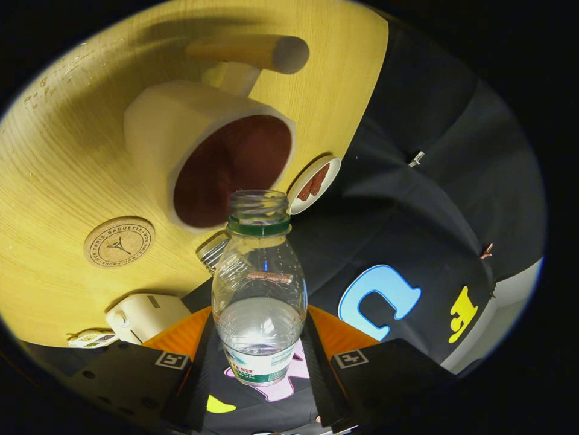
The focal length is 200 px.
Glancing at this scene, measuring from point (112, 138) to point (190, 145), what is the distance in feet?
0.42

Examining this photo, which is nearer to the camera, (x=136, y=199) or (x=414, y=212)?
(x=136, y=199)

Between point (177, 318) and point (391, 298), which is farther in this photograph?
point (391, 298)

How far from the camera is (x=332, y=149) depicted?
0.49 meters

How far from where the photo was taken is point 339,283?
2.001 feet

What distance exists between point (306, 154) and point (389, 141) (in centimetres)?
63.6

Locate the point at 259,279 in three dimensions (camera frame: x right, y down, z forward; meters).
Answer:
(-0.014, 0.034, 0.089)

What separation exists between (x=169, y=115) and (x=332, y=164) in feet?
1.68

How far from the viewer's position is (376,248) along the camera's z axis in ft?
2.23

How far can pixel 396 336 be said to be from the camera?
53.5 cm

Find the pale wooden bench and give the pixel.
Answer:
(51, 169)

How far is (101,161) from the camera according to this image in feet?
0.34

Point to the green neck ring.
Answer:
(260, 229)

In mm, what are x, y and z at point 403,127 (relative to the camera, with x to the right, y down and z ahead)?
(516, -451, 675)

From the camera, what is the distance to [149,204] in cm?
19.0

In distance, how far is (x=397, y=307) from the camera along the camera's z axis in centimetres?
58.2

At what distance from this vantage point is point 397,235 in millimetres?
711

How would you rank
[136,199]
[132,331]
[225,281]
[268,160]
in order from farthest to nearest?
[132,331]
[136,199]
[268,160]
[225,281]

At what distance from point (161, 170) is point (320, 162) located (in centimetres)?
44.4
